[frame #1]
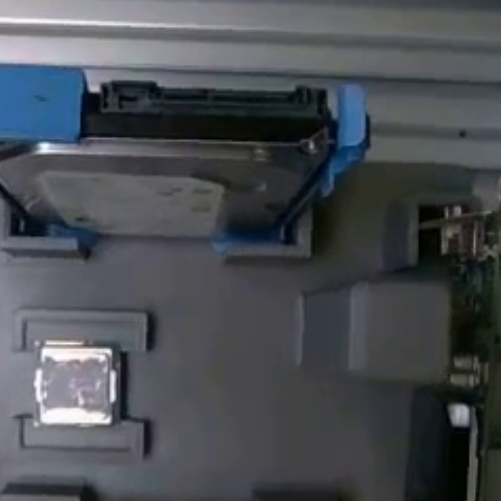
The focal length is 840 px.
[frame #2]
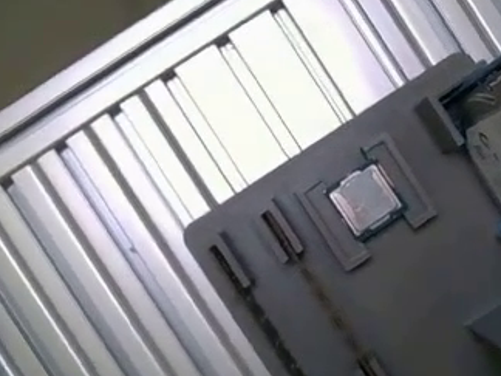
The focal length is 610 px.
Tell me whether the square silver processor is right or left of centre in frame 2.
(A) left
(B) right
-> (B) right
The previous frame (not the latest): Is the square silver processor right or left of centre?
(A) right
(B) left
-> (B) left
